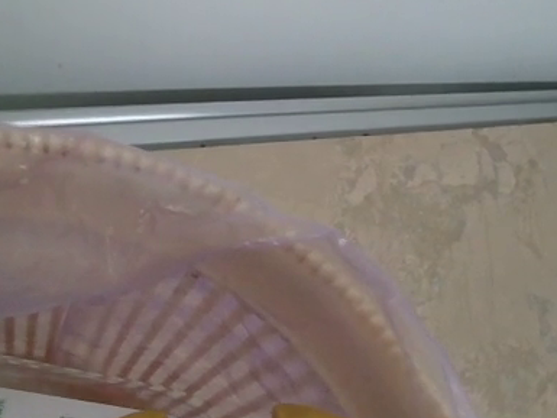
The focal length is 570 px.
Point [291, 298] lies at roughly 10.3 centimeters from the camera.
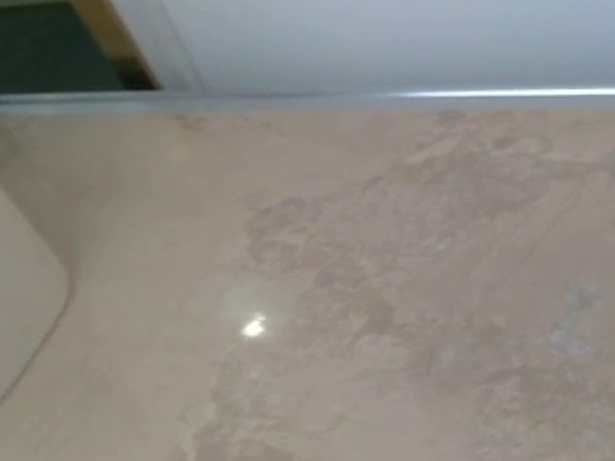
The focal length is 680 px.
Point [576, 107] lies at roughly 55.9 centimeters from the camera.
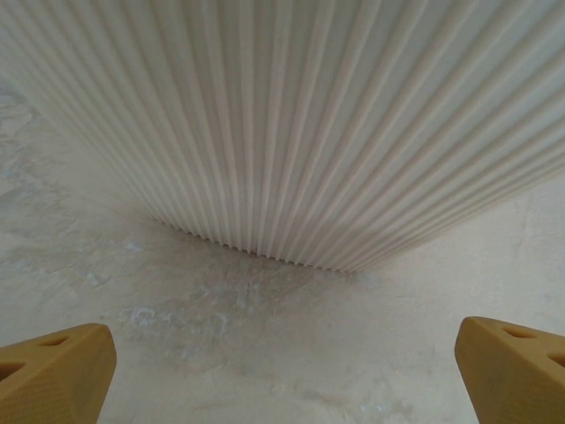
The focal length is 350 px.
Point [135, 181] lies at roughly 13.9 centimeters from the camera.
